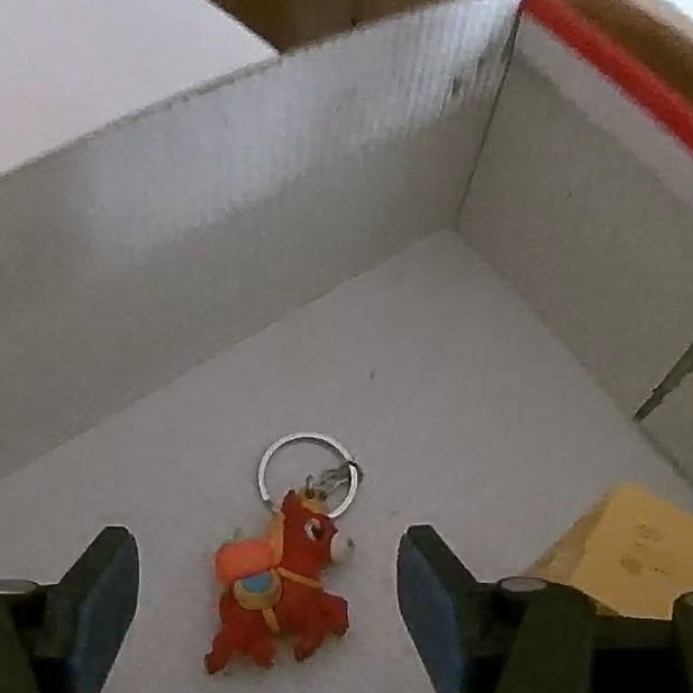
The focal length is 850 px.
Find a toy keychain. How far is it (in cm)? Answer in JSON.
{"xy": [274, 592], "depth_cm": 21.0}
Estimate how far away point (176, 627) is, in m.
0.22
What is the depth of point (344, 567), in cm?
23.2
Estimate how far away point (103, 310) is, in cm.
21.6
